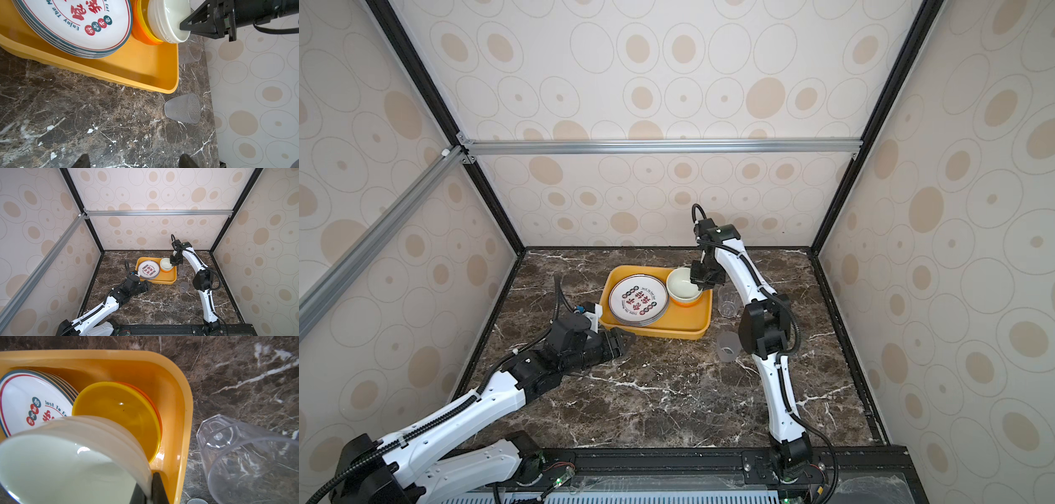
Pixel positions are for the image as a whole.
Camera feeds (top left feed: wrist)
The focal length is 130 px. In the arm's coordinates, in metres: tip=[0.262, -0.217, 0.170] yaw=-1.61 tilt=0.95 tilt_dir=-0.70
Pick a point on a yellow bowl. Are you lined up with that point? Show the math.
Yellow bowl: at (143, 5)
Going straight down, the gripper lands at: (67, 139)
Error right in the picture ≈ 0.107 m
Error up in the picture ≈ 0.255 m
Picture right, in the arm's axes = (cos(yaw), sin(yaw)) = (cos(-1.61), sin(-1.61)) = (-0.039, -0.999)
Picture up, in the arm's axes = (-sin(yaw), cos(yaw)) = (0.999, -0.039)
Move = error right × picture right + error up × picture up = 0.107 × (-0.039, -0.999) + 0.255 × (0.999, -0.039) = (0.251, -0.117) m
Target = tip + move = (0.262, -0.217) + (0.251, -0.117) = (0.513, -0.334) m
Distance to move = √(0.251² + (-0.117)²) = 0.277 m
Lined up (within 0.02 m)? 0.277 ≥ 0.02, so no
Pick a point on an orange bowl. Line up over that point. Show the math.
Orange bowl: at (141, 33)
Going straight down, the gripper lands at: (67, 139)
Error right in the picture ≈ 0.115 m
Error up in the picture ≈ 0.203 m
Picture right, in the arm's axes = (cos(yaw), sin(yaw)) = (cos(-1.61), sin(-1.61)) = (-0.039, -0.999)
Picture up, in the arm's axes = (-sin(yaw), cos(yaw)) = (0.999, -0.039)
Move = error right × picture right + error up × picture up = 0.115 × (-0.039, -0.999) + 0.203 × (0.999, -0.039) = (0.198, -0.123) m
Target = tip + move = (0.262, -0.217) + (0.198, -0.123) = (0.460, -0.340) m
Distance to move = √(0.198² + (-0.123)²) = 0.233 m
Lined up before moving (within 0.02 m)? 0.233 ≥ 0.02, so no
